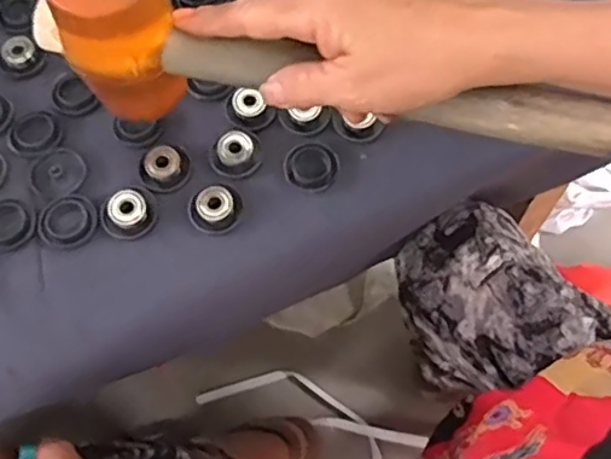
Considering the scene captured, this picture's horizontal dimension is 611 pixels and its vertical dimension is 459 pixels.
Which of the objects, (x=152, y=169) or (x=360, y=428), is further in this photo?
(x=360, y=428)

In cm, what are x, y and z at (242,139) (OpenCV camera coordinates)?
(-3.9, -5.7, 42.2)

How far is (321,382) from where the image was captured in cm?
85.9

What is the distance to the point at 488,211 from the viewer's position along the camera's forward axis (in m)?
0.51

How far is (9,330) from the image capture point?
0.40m

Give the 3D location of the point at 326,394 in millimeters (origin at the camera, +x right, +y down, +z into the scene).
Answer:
(27, 204, 858)

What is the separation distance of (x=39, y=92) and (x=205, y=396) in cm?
50.3

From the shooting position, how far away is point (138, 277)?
0.42m

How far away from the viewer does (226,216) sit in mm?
413

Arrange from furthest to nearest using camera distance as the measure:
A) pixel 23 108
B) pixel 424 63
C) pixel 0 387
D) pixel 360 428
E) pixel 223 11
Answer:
pixel 360 428 > pixel 23 108 > pixel 0 387 > pixel 223 11 > pixel 424 63

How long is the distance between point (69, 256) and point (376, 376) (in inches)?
20.72

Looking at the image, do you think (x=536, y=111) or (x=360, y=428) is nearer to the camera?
(x=536, y=111)

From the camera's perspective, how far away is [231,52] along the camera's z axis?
1.099ft

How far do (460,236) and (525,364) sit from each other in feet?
0.33

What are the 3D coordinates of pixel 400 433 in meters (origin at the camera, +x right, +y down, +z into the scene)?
(0.116, 0.245, 0.835)

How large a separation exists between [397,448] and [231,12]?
2.125 ft

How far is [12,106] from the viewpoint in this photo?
1.458ft

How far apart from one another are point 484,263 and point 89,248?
26.5 centimetres

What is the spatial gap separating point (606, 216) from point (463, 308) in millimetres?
541

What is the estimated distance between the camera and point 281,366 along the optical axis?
33.99 inches

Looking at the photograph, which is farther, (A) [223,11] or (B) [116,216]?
(B) [116,216]

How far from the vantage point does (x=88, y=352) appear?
40.8 cm

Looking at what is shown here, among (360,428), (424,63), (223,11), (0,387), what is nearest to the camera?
(424,63)
